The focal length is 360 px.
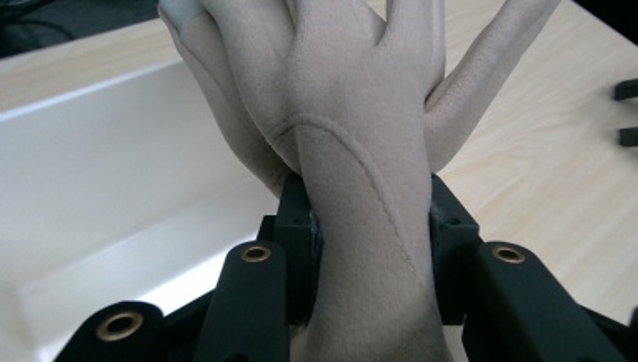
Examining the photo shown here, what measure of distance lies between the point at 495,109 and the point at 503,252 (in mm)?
380

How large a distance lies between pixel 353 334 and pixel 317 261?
18 millimetres

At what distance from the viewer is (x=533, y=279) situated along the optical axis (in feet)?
0.22

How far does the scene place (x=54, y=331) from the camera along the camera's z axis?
0.25 metres

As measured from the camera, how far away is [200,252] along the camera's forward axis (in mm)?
288

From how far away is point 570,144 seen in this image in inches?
15.45

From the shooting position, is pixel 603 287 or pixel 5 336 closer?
pixel 5 336

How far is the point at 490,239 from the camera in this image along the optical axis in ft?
1.06

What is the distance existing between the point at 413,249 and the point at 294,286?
0.093ft

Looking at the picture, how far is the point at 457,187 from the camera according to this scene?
0.35 m

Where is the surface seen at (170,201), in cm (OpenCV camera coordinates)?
(-11.7, 1.6, 29.0)

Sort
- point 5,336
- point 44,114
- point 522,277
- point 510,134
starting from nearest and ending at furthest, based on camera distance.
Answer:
point 522,277
point 44,114
point 5,336
point 510,134

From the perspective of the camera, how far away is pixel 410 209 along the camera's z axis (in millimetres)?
84

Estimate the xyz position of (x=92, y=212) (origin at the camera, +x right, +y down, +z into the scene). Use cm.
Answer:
(-15.7, 2.2, 25.4)

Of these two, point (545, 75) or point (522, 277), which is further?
point (545, 75)

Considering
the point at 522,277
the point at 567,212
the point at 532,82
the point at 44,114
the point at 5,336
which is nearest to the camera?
the point at 522,277

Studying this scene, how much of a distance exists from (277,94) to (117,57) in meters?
0.36

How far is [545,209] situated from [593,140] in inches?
5.12

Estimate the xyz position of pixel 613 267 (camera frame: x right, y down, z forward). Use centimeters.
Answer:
(27.0, 7.9, 32.3)

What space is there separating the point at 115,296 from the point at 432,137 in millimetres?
257

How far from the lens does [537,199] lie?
0.35m

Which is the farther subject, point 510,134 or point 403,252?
point 510,134

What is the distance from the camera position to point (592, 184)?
0.37 meters
